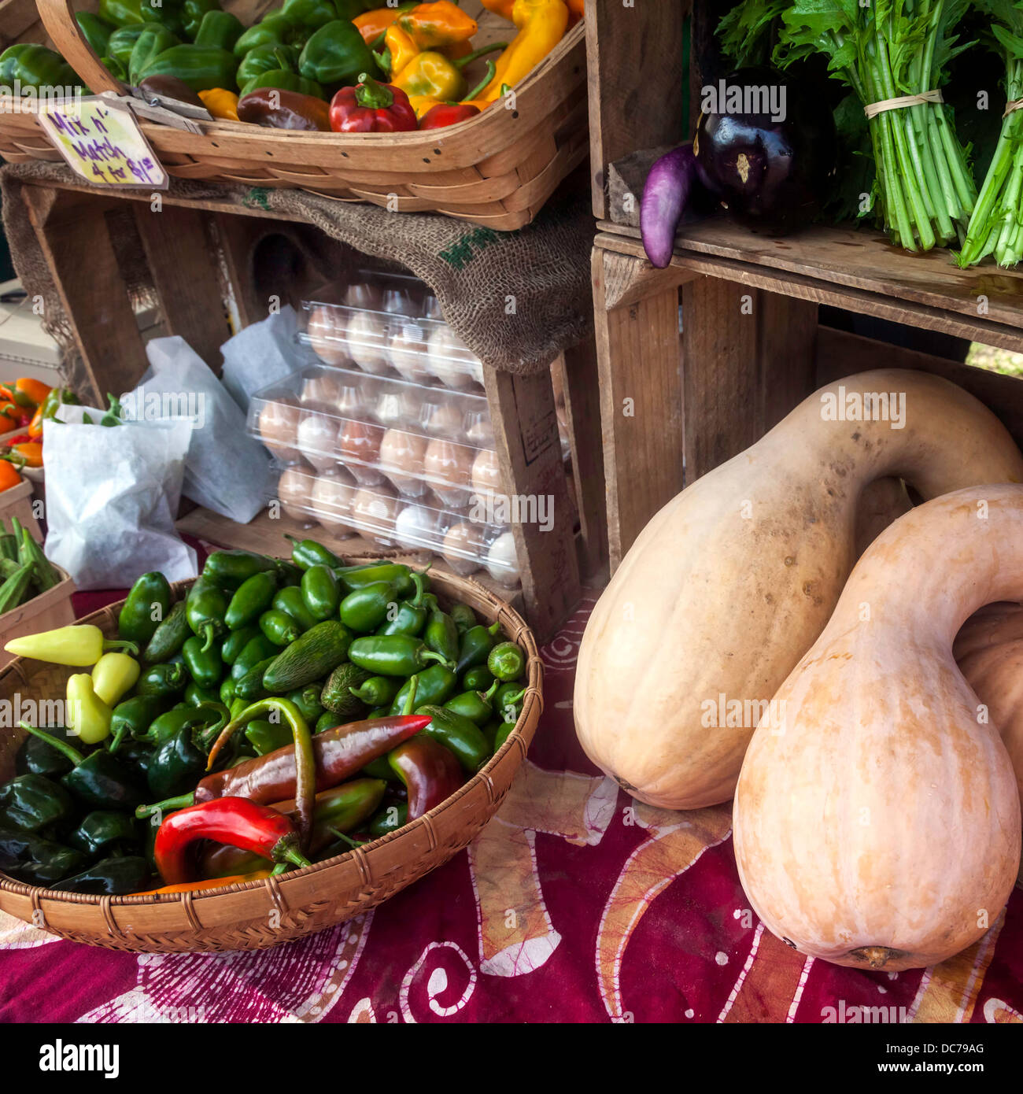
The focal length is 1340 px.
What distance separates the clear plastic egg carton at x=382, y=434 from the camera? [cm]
~120 cm.

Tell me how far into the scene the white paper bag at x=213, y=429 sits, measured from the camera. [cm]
~130 cm.

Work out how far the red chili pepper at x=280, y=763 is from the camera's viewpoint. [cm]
~89 cm.

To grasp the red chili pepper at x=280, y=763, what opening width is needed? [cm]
~3 cm.

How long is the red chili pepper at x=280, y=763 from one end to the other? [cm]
~20 cm.

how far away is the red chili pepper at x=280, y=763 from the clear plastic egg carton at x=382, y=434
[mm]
~397 mm.

